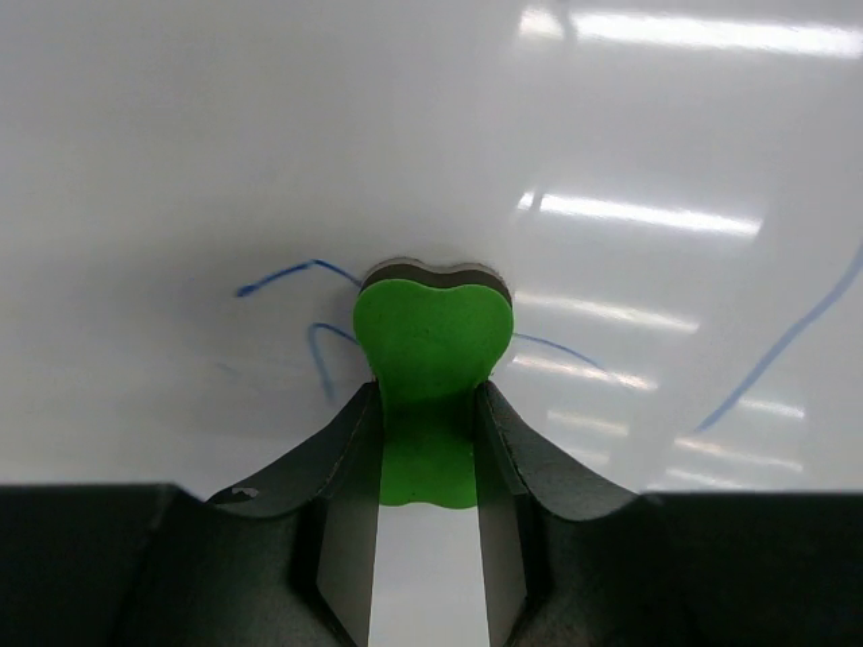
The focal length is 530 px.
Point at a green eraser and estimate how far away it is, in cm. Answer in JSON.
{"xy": [433, 329], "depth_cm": 12.4}
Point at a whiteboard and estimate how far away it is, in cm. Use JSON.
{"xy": [649, 161], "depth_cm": 12.1}
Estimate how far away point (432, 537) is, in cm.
16.9
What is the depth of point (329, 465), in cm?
8.7
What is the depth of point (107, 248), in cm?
12.8
